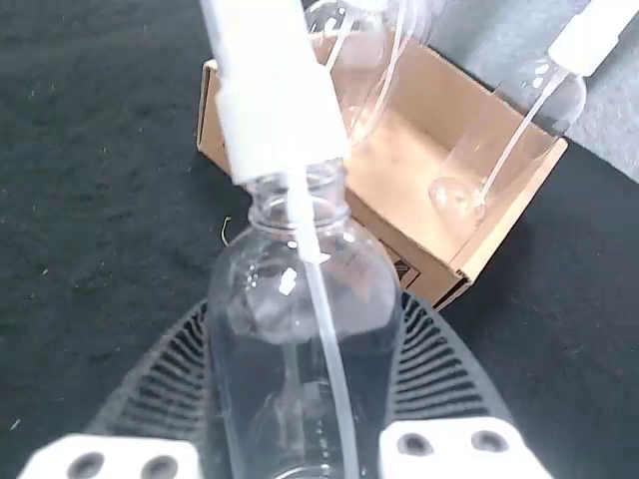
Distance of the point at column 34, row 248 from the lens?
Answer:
18.5 centimetres
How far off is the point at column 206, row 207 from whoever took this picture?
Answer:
22.3 centimetres
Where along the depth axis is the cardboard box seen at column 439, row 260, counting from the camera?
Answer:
17.3 centimetres
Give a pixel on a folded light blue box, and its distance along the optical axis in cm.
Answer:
folded light blue box not found
